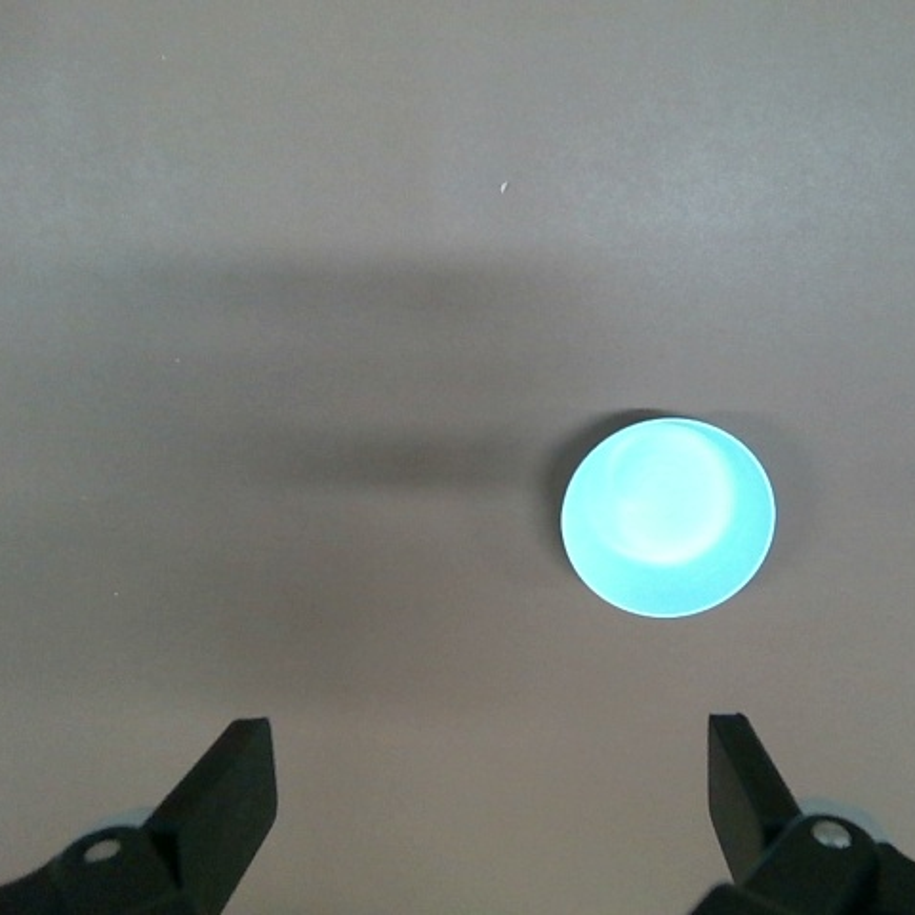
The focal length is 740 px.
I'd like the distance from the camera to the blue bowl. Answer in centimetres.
45.6 cm

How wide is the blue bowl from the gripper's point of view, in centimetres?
12.6 cm

